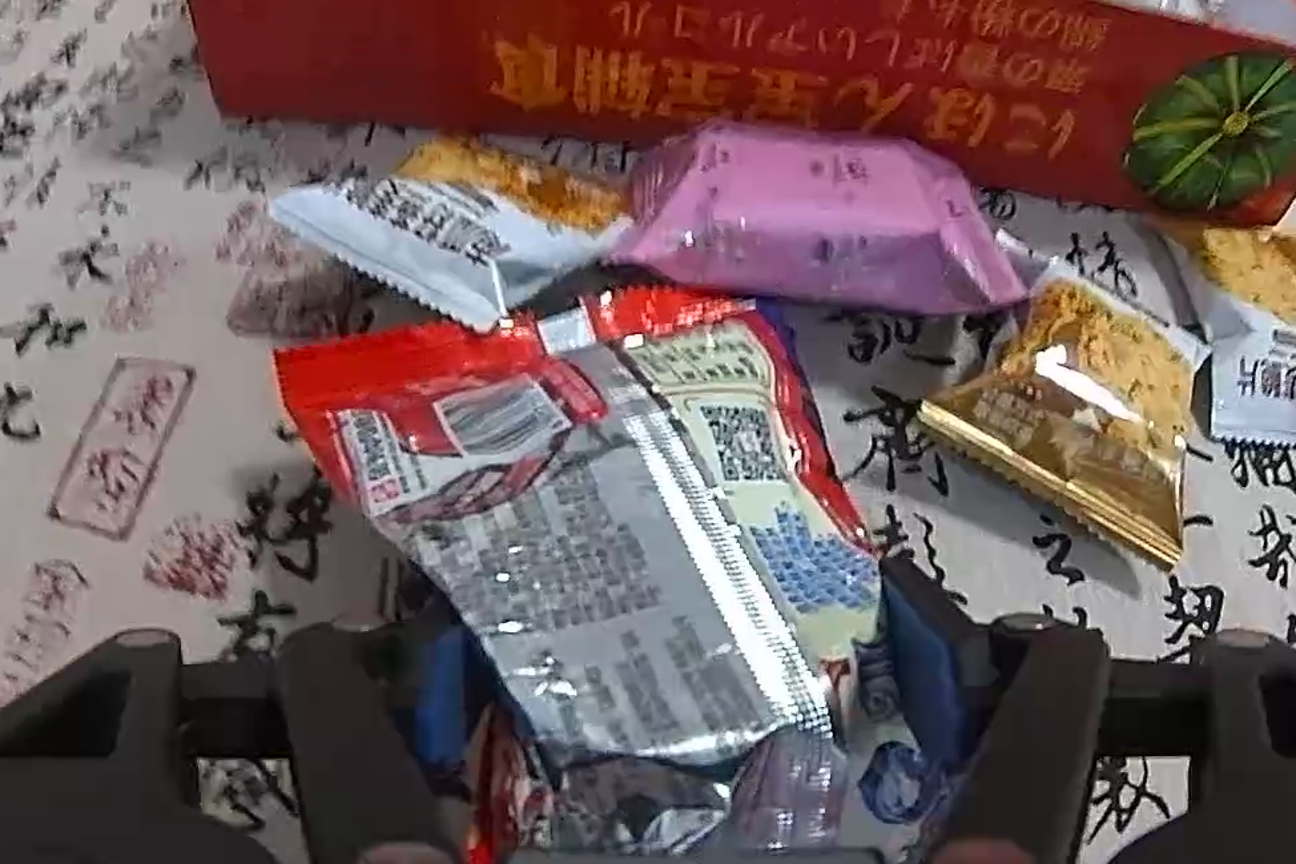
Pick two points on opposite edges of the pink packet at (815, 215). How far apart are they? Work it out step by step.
Physical size ≈ 8.1 cm
Endpoints: (629, 193), (994, 237)
Size in the image = √((994 − 629)² + (237 − 193)²) = 368 px
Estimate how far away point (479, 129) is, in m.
0.262
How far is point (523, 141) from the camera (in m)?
0.264
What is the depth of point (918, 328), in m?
0.234
